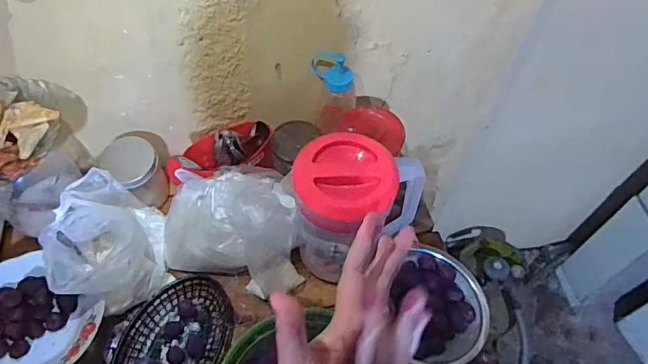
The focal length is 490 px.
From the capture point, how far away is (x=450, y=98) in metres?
0.946

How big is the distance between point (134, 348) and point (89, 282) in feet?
0.446

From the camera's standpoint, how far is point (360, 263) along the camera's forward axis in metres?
0.340

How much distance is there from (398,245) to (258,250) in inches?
13.61

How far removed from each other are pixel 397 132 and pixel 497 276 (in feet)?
2.558

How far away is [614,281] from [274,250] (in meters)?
1.189

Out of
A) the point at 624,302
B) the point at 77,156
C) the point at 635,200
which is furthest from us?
the point at 624,302

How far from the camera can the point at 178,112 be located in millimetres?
825

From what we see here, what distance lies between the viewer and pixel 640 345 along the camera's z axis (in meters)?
1.504

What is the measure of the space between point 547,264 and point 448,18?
3.815ft

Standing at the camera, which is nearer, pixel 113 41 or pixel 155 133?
pixel 113 41

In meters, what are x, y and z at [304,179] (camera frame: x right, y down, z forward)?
(-0.025, -0.003, 0.600)

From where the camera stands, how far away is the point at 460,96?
3.109 feet

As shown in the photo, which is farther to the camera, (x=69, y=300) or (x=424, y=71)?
(x=424, y=71)

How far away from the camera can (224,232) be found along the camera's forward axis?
0.704 m

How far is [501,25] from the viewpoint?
0.823 meters

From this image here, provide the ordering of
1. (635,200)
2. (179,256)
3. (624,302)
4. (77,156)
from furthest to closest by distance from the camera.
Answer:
1. (624,302)
2. (635,200)
3. (77,156)
4. (179,256)

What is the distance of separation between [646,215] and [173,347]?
47.12 inches

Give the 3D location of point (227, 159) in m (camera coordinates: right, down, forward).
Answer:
(-0.155, -0.035, 0.775)

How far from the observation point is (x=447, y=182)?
47.41 inches

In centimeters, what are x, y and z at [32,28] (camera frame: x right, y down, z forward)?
(-39.0, -20.5, 63.8)

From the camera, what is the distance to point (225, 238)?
0.706 m

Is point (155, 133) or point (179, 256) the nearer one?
point (179, 256)
